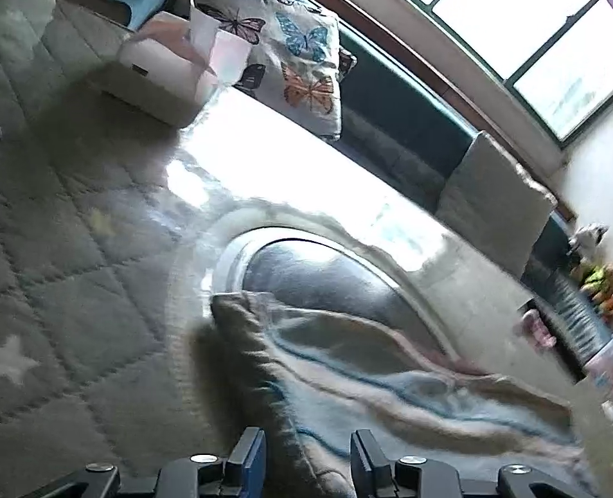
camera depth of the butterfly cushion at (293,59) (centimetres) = 152
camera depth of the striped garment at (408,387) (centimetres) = 32
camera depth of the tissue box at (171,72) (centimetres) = 36
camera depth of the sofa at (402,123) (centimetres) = 200
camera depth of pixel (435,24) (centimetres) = 245
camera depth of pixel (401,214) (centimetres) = 61
